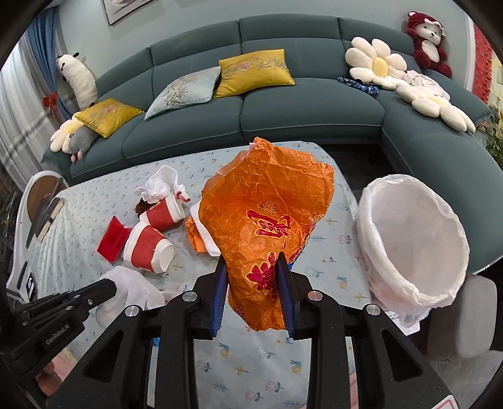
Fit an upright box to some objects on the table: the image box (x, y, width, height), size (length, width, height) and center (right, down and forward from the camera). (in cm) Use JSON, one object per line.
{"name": "red white paper cup", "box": [123, 221, 52, 52], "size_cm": [8.8, 7.6, 4.9], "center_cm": [-17.2, 8.2, 29.8]}

